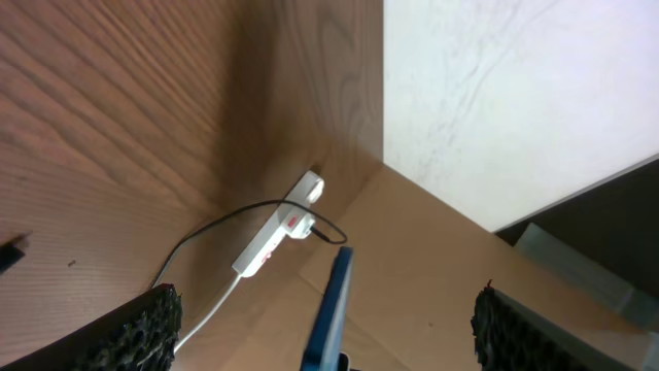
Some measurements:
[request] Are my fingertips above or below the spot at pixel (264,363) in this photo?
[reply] In the photo, the fingertips are above the spot at pixel (264,363).
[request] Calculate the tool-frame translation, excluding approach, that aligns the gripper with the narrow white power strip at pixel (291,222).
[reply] You'd move 0.065 m left and 0.216 m down.
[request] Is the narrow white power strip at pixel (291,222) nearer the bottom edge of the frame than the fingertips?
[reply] No.
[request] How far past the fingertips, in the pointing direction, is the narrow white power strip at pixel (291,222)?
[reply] Roughly 0.386 m ahead of the tips.
